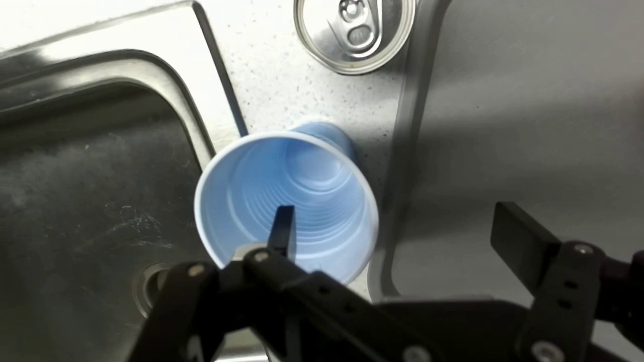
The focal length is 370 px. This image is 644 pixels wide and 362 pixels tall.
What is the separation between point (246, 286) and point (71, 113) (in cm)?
40.9

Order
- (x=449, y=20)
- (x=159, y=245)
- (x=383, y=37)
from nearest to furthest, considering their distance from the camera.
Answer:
(x=383, y=37) → (x=449, y=20) → (x=159, y=245)

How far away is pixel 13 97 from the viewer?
30.8 cm

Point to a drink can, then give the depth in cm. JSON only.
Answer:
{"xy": [327, 45], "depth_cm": 16.6}

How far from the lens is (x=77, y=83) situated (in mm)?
298

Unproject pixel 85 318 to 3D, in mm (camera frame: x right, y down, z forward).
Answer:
(-354, 209, 543)

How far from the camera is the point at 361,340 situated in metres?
0.075

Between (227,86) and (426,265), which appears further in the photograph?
(426,265)

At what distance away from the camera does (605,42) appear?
244mm

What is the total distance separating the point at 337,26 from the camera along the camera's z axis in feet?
0.533

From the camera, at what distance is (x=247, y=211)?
22.8 cm

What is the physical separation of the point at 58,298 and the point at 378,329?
62.6 cm

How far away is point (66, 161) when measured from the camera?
460 millimetres

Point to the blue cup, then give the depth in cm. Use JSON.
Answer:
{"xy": [322, 211], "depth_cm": 27.1}

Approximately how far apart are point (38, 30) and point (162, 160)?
0.616 feet

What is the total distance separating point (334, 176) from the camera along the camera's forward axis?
0.963 feet

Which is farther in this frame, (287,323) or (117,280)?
(117,280)

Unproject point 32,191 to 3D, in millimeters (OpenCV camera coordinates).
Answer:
(-383, 20, 480)

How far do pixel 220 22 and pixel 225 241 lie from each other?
0.536 feet
